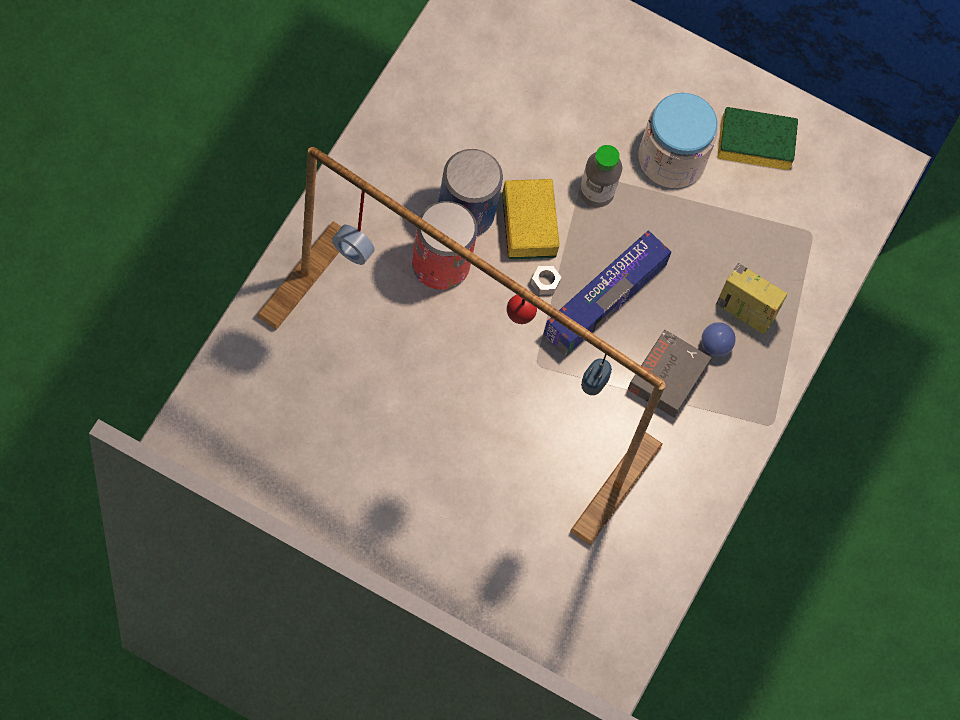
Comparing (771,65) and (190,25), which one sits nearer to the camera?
(771,65)

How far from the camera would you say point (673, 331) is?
10.284 feet

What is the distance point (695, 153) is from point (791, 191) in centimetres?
16.8

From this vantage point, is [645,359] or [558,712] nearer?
[558,712]

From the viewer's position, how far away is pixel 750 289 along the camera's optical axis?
308.1 centimetres

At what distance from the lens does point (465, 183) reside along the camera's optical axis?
3064 mm

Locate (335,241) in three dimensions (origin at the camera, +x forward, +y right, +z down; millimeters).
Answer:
(2914, -169, -138)

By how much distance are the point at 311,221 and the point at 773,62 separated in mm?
988

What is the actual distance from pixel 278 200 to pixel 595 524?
1113 millimetres

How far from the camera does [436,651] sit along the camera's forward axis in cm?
283.9

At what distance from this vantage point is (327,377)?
10.071ft

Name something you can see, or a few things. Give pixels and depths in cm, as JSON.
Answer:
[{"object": "box", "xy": [609, 290], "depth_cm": 310.0}]

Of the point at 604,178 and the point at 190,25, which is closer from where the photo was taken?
the point at 604,178

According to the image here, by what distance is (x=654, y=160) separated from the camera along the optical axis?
3162 mm

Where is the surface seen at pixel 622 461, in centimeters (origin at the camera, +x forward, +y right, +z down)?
(305.0, 17.4, 12.4)

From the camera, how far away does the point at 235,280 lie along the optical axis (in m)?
3.87

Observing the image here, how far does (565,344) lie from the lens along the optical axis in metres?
3.08

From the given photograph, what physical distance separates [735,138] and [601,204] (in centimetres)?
19.6
